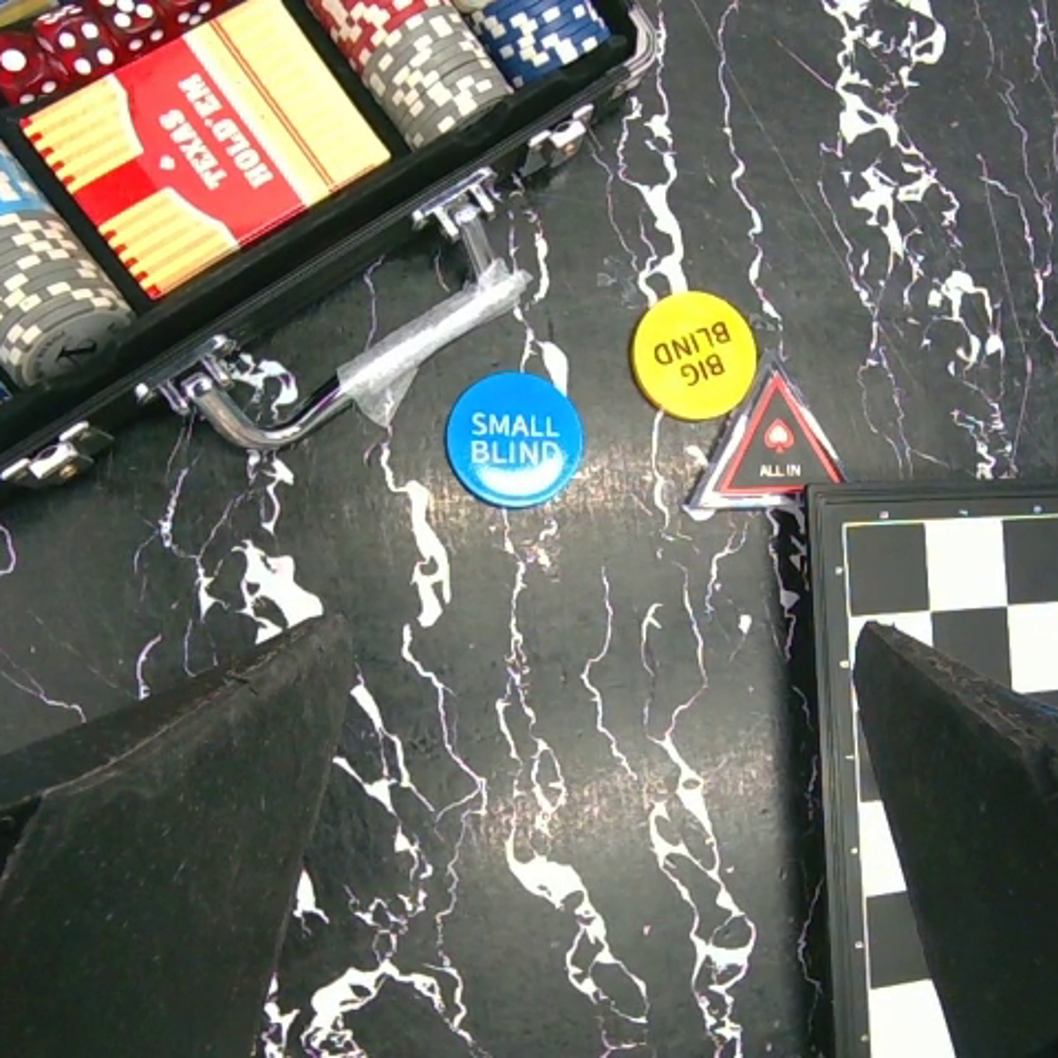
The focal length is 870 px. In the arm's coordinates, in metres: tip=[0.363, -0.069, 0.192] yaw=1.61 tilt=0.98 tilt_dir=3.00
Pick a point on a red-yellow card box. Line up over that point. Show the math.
Red-yellow card box: at (210, 142)
Where the gripper would land: (484, 623)
Offset right in the picture: about -0.094 m
Offset up in the picture: about 0.154 m
Picture right, in the arm's axes = (cos(yaw), sin(yaw)) = (cos(1.61), sin(1.61)) = (-0.039, 0.999)
Picture up, in the arm's axes = (-sin(yaw), cos(yaw)) = (-0.999, -0.039)
Move = offset right * picture right + offset up * picture up = -0.094 * (-0.039, 0.999) + 0.154 * (-0.999, -0.039) = (-0.150, -0.100) m
Goal = tip + move = (0.363, -0.069) + (-0.150, -0.100) = (0.213, -0.169) m
Distance to move = sqrt((-0.150)^2 + (-0.100)^2) = 0.180 m
Lined up to begin with (within 0.02 m)? 0.180 >= 0.02, so no
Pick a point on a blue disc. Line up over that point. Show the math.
Blue disc: at (512, 428)
Where the gripper would land: (484, 623)
Offset right in the picture: about 0.009 m
Offset up in the picture: about 0.072 m
Picture right, in the arm's axes = (cos(yaw), sin(yaw)) = (cos(1.61), sin(1.61)) = (-0.039, 0.999)
Picture up, in the arm's axes = (-sin(yaw), cos(yaw)) = (-0.999, -0.039)
Move = offset right * picture right + offset up * picture up = 0.009 * (-0.039, 0.999) + 0.072 * (-0.999, -0.039) = (-0.072, 0.006) m
Goal = tip + move = (0.363, -0.069) + (-0.072, 0.006) = (0.291, -0.063) m
Distance to move = sqrt((-0.072)^2 + 0.006^2) = 0.072 m
Lined up to begin with (within 0.02 m)? 0.072 >= 0.02, so no
